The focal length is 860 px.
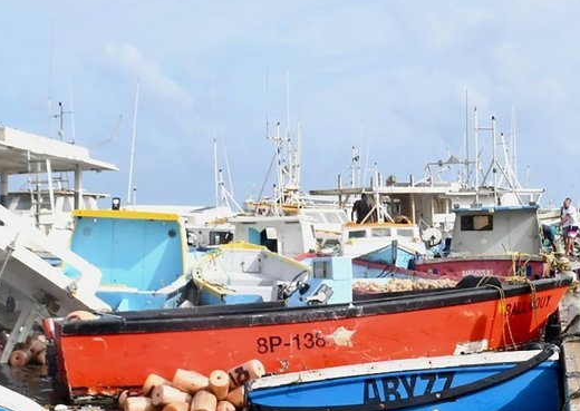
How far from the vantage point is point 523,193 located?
3648cm

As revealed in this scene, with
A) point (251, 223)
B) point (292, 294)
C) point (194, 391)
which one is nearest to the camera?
point (194, 391)

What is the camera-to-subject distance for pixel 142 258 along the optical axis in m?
15.5

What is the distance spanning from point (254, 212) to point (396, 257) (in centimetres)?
1078

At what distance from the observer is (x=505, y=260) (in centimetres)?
1620

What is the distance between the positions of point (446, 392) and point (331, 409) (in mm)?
1040

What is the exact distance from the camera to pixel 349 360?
9764 millimetres

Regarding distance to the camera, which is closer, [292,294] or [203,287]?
[292,294]

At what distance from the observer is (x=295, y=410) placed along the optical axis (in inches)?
303

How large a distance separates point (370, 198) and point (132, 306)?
1529cm

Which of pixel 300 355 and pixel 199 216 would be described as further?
pixel 199 216

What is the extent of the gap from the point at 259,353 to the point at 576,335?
347cm

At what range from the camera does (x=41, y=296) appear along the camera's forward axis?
1280 centimetres

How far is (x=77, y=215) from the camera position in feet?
50.3

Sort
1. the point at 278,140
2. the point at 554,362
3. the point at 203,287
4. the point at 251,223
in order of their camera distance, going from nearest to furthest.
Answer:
the point at 554,362, the point at 203,287, the point at 251,223, the point at 278,140

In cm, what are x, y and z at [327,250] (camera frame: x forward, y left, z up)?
(2367, -104, -124)

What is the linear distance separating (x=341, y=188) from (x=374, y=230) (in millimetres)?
10052

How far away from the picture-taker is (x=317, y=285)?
37.2ft

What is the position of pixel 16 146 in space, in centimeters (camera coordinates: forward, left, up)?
(1537, 477, 103)

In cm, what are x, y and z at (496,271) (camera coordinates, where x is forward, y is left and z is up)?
(1627, -399, -127)

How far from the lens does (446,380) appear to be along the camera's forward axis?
754 cm

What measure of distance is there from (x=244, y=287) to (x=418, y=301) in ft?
18.8

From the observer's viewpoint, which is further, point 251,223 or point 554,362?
point 251,223
